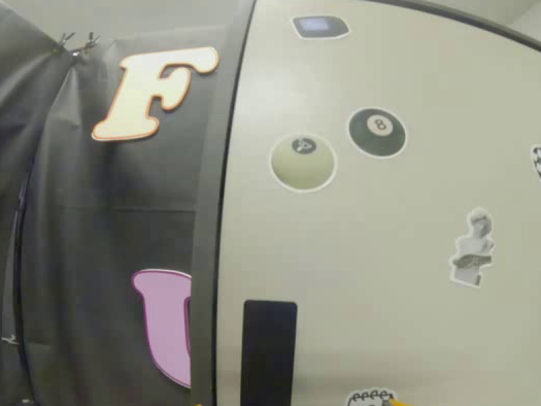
Operator: distance from camera to the spot at column 113, row 133 in m?
Robot: About 0.792 m.
Operator: Is the pale ball at column 303, row 162 or the spot at column 148, row 291 the nearer one?
Robot: The pale ball at column 303, row 162.
Operator: Depth reading at the black billiard ball at column 378, row 132 in m?
Robot: About 0.241 m.
Operator: Would you say the spot at column 266, row 318 sits under 0.12 m away from the camera?
Robot: No.
Operator: How far into the scene is the small bust at column 474, row 247, counting from the camera in m?
Robot: About 0.217 m.
Operator: Tell me the distance from the viewpoint to the spot at column 230, row 291. (Unit: m)
Robot: About 0.205 m.
Operator: How far is the spot at column 368, row 100 from me, looking through this camera in m?
Robot: About 0.250 m.
